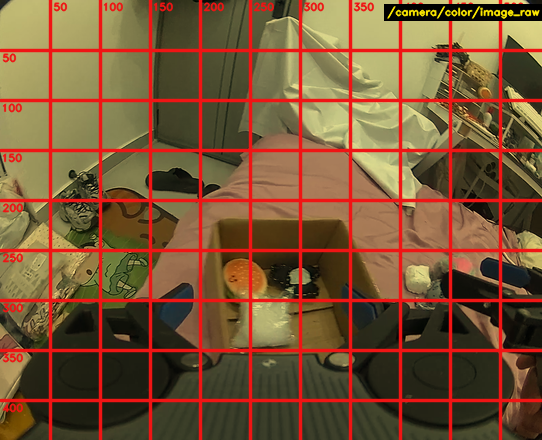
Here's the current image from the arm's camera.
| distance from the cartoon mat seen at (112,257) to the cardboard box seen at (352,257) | 85.2 cm |
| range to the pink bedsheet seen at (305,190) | 49.3 cm |
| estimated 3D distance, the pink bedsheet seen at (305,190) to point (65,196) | 95.7 cm |
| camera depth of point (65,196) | 78.9 cm |
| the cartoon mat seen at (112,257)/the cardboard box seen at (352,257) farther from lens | The cartoon mat |
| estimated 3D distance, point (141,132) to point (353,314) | 157.4 cm |
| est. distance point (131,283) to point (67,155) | 71.3 cm |
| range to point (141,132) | 131.7 cm |
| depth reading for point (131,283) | 74.9 cm |
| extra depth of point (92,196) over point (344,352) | 81.7 cm |
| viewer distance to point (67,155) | 86.1 cm |
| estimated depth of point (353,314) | 11.8 cm |
